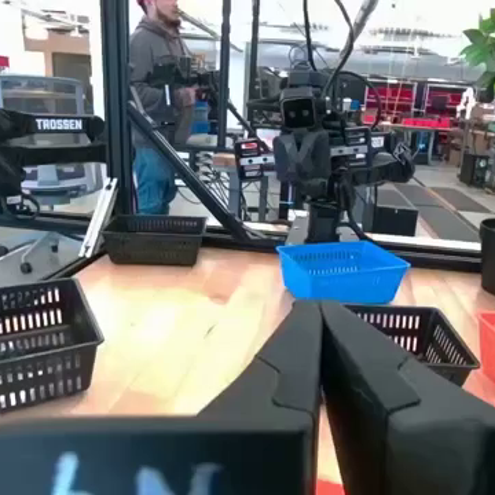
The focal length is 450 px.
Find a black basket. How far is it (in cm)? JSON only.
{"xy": [24, 334], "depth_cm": 46.8}
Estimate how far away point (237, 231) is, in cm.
76.7
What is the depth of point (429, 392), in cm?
6.3
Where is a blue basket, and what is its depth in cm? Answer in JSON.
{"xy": [326, 277], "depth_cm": 54.3}
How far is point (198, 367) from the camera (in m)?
0.436
